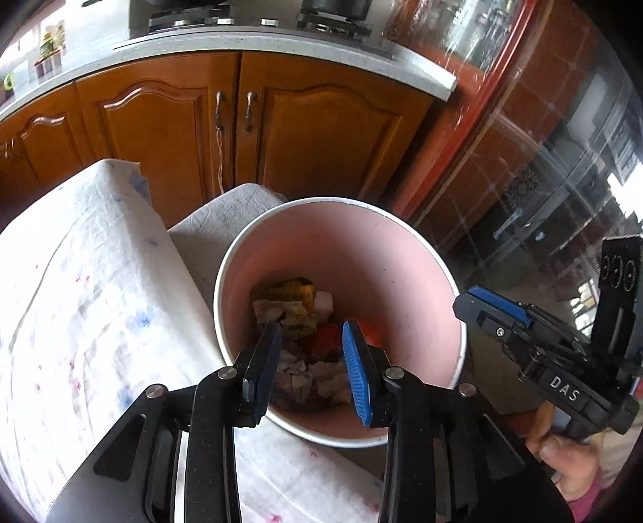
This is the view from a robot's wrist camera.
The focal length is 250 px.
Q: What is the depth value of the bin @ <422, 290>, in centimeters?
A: Roughly 23.2 centimeters.
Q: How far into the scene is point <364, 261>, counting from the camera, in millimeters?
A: Roughly 276 millimeters.
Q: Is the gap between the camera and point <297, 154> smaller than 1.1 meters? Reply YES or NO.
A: YES.
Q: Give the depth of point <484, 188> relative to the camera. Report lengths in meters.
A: Roughly 0.407 meters.
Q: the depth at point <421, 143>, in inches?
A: Roughly 23.5 inches.
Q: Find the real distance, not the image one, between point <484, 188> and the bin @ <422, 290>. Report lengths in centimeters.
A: Roughly 36.0 centimeters.
